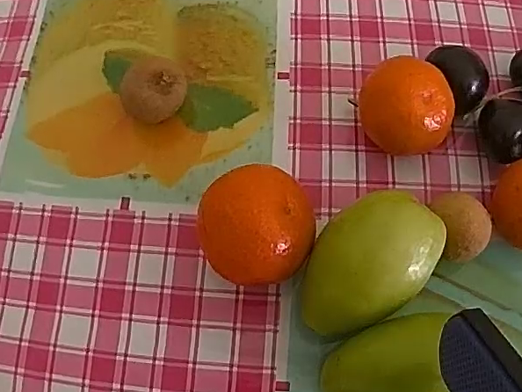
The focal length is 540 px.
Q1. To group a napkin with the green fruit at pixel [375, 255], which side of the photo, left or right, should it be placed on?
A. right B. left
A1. A.

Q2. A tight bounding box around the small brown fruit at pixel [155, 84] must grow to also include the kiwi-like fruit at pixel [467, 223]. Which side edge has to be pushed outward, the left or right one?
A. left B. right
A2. B.

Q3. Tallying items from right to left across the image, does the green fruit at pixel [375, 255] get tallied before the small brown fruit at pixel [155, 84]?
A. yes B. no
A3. A.

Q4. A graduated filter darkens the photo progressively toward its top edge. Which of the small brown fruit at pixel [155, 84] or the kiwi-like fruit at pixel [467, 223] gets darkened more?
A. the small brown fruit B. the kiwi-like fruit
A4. A.

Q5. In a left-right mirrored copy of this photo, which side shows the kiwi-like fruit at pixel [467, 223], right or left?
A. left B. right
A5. A.

